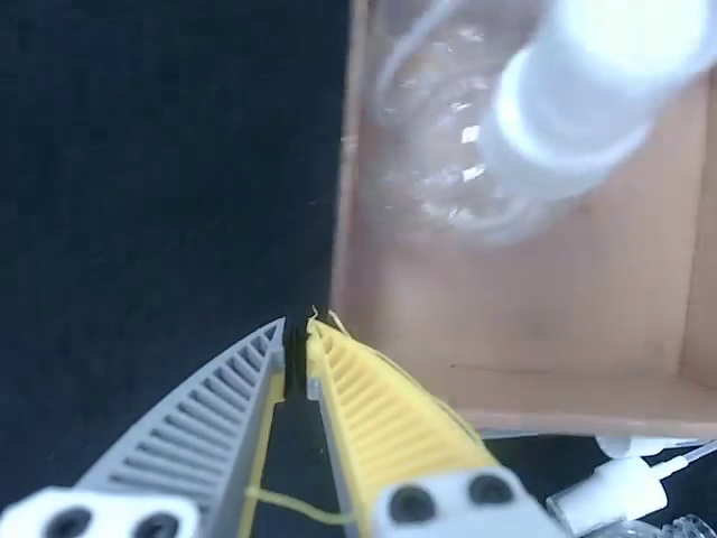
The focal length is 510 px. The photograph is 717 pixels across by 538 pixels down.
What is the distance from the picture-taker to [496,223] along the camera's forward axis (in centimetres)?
21.2

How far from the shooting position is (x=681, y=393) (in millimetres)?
203

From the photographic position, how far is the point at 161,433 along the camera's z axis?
0.305 feet

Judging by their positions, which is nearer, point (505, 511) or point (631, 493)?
point (505, 511)

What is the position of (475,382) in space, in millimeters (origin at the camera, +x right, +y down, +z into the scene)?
(51, 47, 198)

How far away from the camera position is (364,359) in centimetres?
11.6

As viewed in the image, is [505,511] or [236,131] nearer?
[505,511]

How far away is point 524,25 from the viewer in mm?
207

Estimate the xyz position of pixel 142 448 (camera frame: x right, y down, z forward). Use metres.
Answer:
(-0.035, 0.032, 0.089)

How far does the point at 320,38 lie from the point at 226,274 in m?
0.10

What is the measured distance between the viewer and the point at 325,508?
20.9cm

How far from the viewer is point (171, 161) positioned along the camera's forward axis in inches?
7.85

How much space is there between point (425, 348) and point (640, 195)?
0.11 metres

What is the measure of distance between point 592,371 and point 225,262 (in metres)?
0.16

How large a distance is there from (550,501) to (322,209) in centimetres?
15.7

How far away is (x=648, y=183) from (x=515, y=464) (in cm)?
13.2

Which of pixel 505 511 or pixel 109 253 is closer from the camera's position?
pixel 505 511

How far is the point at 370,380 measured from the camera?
0.360 feet

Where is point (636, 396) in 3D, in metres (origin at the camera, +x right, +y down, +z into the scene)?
(0.113, 0.052, 0.198)

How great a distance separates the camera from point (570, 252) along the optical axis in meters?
0.22

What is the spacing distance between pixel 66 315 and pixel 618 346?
0.23m
